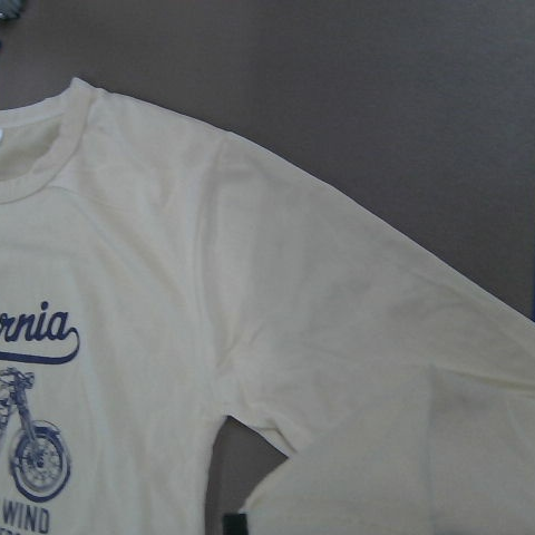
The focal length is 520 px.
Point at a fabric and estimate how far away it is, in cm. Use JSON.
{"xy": [90, 275], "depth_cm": 37.7}
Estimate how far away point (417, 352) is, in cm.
28.7
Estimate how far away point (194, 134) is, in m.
0.36
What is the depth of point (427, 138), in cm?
30.4
